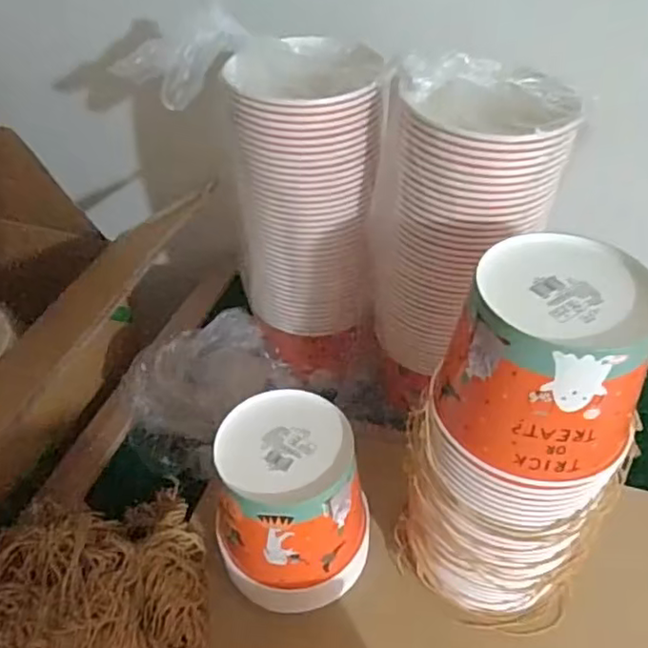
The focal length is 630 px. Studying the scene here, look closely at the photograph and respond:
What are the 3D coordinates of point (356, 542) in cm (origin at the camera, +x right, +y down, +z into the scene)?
(3.3, 22.3, 63.7)

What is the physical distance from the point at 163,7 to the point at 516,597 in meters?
1.21

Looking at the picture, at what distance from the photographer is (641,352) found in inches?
17.07

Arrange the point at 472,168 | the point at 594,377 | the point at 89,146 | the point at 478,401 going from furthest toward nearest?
the point at 89,146 > the point at 472,168 > the point at 478,401 > the point at 594,377

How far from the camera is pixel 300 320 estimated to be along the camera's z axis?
75.5 centimetres

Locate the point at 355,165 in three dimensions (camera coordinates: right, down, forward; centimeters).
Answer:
(3.2, -16.1, 63.4)

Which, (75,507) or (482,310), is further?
(75,507)

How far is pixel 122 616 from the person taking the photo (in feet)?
1.94

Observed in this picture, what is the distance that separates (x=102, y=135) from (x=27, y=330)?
60.9 cm

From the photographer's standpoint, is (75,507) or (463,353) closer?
(463,353)

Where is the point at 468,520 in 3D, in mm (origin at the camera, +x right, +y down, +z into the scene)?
(125, 171, 543)

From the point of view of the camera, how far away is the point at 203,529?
2.349 ft

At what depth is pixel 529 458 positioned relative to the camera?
472 millimetres

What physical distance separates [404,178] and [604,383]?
0.26 meters

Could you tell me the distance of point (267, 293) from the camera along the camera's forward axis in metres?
0.74

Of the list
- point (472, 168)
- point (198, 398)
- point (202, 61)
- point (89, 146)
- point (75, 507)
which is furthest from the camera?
point (89, 146)

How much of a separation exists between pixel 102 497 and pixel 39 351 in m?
0.20

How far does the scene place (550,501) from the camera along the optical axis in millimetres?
504

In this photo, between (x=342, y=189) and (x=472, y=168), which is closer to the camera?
(x=472, y=168)

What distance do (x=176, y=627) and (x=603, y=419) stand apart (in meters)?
0.44

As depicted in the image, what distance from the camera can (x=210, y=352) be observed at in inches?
31.49

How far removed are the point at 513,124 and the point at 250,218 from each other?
291mm

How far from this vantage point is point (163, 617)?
0.61 metres
